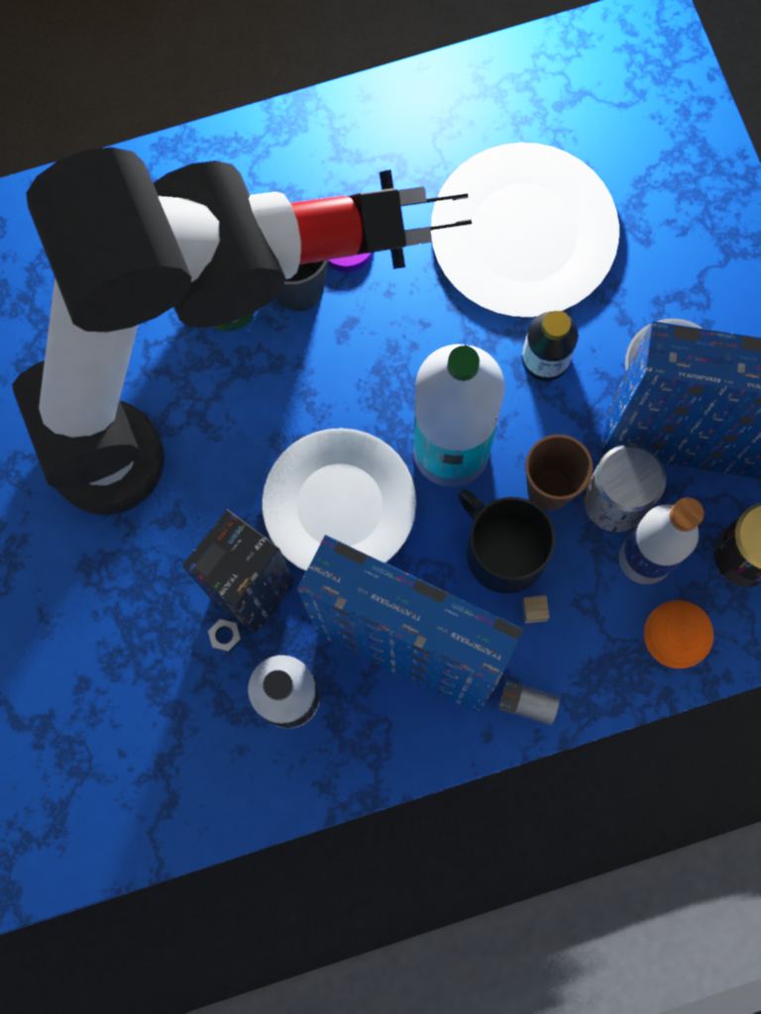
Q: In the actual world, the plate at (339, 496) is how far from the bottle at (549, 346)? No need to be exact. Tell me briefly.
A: Around 0.3m, point to point.
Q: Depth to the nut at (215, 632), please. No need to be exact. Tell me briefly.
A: It's roughly 1.5m from the lens.
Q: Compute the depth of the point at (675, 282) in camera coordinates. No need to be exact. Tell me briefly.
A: About 1.6m.
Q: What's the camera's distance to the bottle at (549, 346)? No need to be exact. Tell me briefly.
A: Close to 1.5m.
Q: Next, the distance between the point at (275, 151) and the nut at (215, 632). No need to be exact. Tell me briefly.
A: 0.6m
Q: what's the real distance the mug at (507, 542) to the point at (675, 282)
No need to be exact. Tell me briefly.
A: Just about 0.4m.
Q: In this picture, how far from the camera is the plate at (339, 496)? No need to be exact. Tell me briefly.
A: Around 1.5m.
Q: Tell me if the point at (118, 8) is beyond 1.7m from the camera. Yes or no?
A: Yes.
